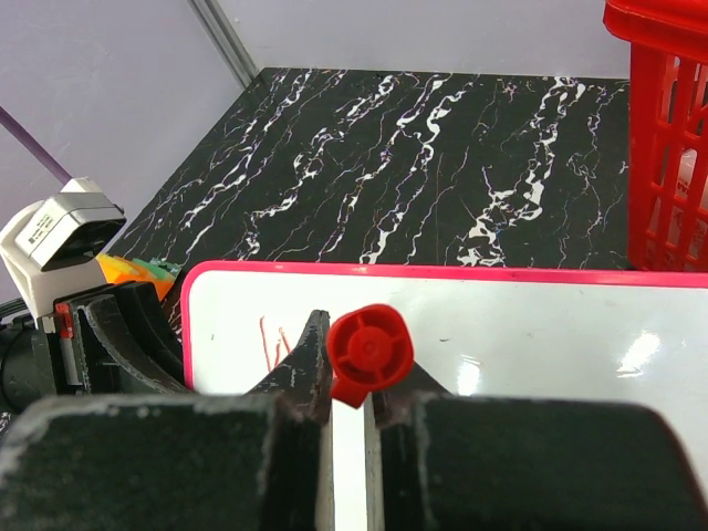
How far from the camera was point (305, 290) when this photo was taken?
0.235 m

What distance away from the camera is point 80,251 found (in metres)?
0.250

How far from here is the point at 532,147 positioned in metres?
0.468

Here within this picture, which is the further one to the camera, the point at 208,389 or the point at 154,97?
the point at 154,97

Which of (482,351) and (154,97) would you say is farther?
(154,97)

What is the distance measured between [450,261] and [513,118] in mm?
205

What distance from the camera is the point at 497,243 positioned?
0.418 m

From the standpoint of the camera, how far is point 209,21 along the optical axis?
68.6cm

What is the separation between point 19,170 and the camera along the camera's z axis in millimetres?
537

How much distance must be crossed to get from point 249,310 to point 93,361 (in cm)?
9.3

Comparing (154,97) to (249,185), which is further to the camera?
(154,97)

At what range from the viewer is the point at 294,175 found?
0.575 metres

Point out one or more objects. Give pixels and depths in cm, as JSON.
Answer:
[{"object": "whiteboard", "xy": [531, 333], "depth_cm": 19.1}, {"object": "red pen", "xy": [371, 352], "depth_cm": 8.2}]

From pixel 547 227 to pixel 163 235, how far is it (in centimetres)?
48.8

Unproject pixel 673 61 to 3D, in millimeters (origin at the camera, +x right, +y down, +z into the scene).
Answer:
(150, -99, 204)

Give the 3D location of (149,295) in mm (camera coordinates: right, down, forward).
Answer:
(-138, 17, 286)

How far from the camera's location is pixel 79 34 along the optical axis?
0.555 m

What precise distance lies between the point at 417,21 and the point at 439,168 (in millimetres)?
210
